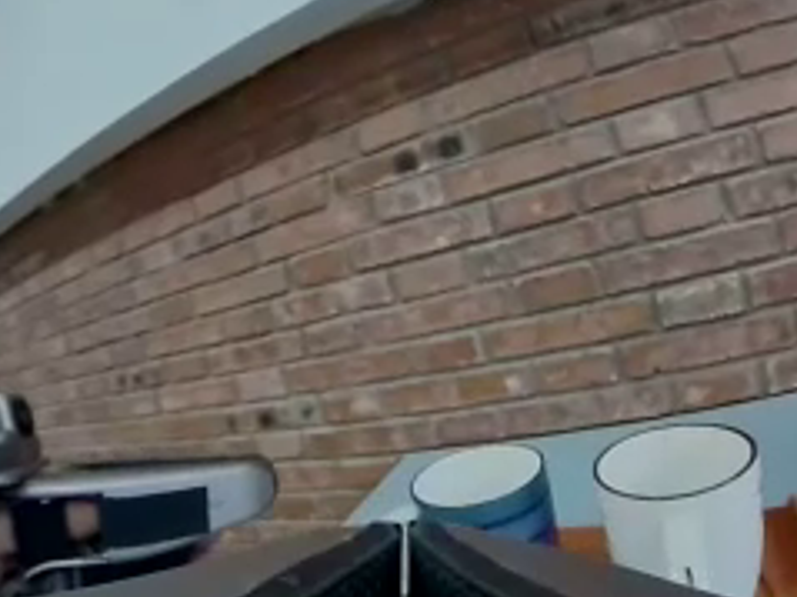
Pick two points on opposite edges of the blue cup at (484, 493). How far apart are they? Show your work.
Actual span ≈ 7.4 cm
Edges: (411, 493), (551, 493)
Apparent span = 551 - 411 = 140 px
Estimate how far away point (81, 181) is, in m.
1.034
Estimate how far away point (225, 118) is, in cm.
84.9
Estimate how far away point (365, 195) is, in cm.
76.0
